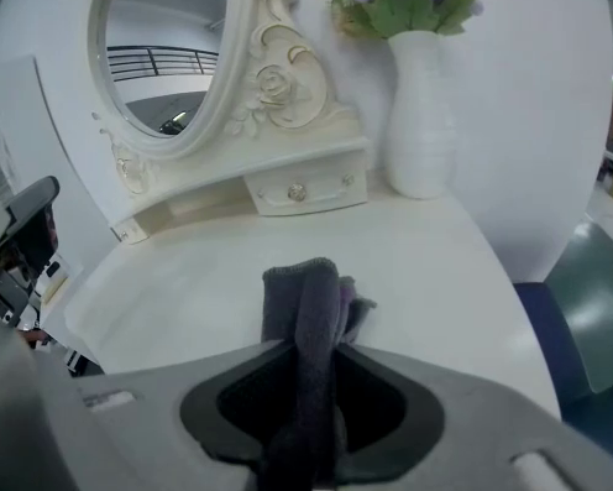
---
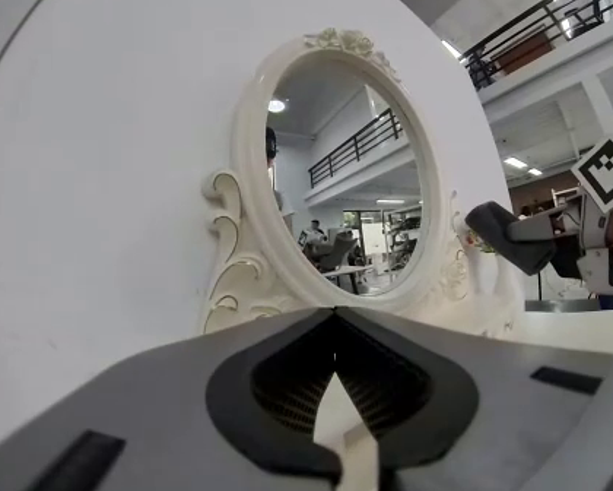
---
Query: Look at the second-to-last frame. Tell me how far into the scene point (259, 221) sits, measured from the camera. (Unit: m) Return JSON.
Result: {"value_m": 0.302}
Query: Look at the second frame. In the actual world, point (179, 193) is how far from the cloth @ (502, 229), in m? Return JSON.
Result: {"value_m": 0.482}
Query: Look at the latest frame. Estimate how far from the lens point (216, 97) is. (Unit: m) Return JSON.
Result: {"value_m": 0.335}
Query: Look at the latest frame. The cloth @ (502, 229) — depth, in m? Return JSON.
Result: {"value_m": 0.238}
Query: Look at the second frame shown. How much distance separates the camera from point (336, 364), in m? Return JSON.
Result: {"value_m": 0.116}
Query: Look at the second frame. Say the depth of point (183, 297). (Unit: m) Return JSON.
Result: {"value_m": 0.322}
